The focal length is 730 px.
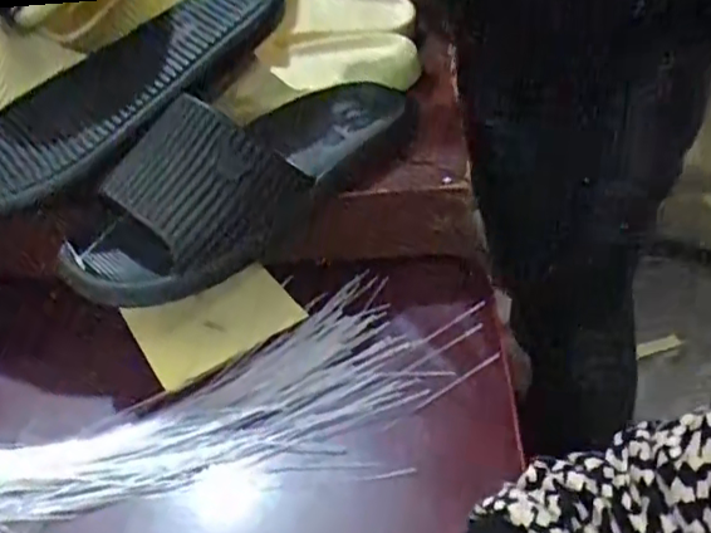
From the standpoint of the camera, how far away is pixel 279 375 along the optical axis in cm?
49.9

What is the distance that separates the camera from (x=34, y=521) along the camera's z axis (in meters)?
0.434

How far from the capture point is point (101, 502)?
44.1 cm

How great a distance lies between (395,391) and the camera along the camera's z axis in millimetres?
482

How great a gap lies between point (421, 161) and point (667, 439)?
0.265 meters

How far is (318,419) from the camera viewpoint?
0.473 metres

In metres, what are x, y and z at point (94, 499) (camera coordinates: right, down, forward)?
(-0.159, 0.142, 0.441)

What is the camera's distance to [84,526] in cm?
43.9

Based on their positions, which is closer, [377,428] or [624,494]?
[624,494]

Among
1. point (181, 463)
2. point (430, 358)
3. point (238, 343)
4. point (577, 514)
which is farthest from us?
point (238, 343)

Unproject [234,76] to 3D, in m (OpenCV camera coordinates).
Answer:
(-0.091, -0.143, 0.544)

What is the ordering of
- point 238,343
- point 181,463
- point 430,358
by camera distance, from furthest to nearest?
point 238,343 → point 430,358 → point 181,463

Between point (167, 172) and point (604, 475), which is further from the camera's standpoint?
point (167, 172)

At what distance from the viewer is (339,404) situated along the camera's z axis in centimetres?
48.1

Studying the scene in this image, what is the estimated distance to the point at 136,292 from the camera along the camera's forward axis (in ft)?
1.537

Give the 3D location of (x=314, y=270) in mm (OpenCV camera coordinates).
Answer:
(-32, 3, 560)

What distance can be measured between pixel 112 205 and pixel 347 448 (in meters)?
0.221

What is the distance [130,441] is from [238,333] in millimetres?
120

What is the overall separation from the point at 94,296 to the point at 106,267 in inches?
0.80

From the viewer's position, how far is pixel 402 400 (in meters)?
0.476

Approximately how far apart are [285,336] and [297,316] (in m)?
0.031

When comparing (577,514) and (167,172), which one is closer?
(577,514)

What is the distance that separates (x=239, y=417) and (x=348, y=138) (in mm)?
225
